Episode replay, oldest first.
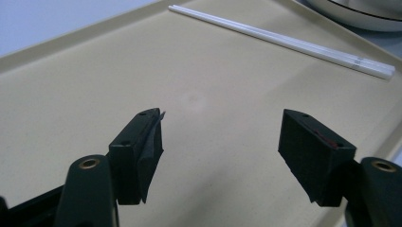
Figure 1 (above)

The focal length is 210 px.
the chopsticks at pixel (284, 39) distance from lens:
28.4 cm
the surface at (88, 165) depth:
6.4 cm
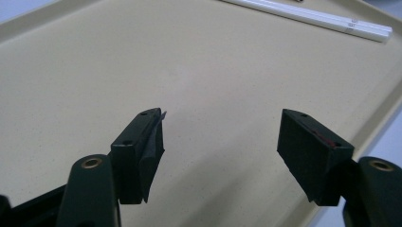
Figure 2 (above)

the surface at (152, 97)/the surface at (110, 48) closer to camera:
The surface at (152, 97)
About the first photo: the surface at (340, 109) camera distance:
22.5 cm
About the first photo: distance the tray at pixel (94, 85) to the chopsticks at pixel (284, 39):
25.4 cm
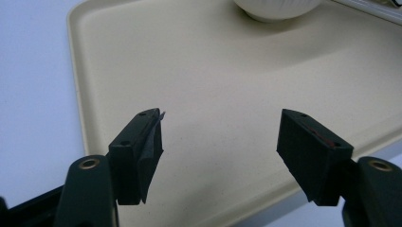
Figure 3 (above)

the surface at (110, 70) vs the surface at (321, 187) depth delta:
16.8 cm
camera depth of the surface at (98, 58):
25.0 cm
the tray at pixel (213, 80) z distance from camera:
22.5 cm
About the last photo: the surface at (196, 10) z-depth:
29.5 cm
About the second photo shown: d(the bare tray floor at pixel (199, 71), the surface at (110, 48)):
11.2 cm
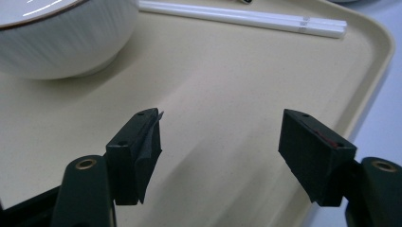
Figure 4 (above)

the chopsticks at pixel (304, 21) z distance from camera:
21.0 cm
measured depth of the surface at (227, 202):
14.4 cm
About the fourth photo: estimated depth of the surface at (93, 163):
6.8 cm
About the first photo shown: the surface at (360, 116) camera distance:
22.0 cm
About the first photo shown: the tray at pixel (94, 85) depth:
23.4 cm
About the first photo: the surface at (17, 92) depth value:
22.5 cm
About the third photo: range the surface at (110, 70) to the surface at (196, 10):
15.0 cm
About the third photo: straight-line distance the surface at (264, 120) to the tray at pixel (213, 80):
7.0 cm
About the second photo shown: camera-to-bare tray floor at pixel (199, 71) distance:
22.3 cm
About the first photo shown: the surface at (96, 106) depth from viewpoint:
21.8 cm
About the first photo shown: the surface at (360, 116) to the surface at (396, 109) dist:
4.8 cm
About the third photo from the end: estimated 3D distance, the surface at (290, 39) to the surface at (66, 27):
28.1 cm
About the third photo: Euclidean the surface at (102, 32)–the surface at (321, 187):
30.2 cm
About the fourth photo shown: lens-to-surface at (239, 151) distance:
16.0 cm
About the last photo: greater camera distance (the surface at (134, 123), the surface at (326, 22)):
The surface at (326, 22)
